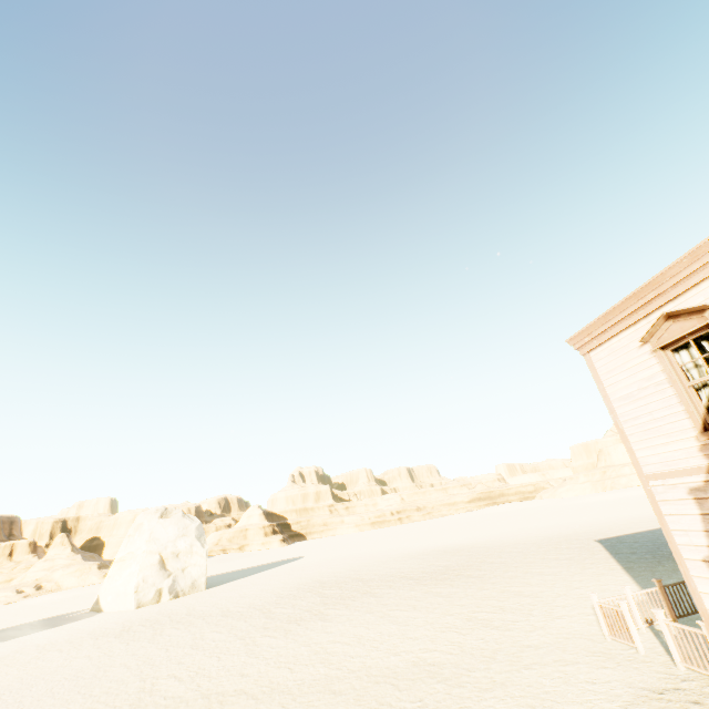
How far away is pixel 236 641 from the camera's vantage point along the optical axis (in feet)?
45.8

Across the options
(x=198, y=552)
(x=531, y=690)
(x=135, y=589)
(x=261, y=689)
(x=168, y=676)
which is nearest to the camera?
(x=531, y=690)

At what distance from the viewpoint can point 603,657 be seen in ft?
27.0

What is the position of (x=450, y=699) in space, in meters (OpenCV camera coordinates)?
(2.03, 7.30, 7.50)

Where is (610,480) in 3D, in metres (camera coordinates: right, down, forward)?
(53.81, 26.38, 74.38)

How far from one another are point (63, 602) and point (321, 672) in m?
44.8

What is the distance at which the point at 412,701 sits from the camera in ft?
25.1

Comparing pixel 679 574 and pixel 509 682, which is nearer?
pixel 509 682

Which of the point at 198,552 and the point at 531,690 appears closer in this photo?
the point at 531,690

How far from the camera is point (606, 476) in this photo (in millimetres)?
76500

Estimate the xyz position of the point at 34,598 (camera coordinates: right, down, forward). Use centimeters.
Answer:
(-3885, 2969, 4309)

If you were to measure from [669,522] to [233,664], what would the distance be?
13.1 metres

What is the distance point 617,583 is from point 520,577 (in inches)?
172

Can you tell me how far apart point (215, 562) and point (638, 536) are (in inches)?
2244

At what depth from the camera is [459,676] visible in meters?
8.42

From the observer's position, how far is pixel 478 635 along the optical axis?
1073cm

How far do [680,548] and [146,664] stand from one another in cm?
1703

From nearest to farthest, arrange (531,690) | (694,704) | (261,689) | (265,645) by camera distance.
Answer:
(694,704)
(531,690)
(261,689)
(265,645)

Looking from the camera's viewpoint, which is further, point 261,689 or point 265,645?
point 265,645

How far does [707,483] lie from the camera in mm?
6398

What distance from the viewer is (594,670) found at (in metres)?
7.72

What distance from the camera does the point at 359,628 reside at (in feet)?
43.2

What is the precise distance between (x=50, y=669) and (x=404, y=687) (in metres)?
15.4
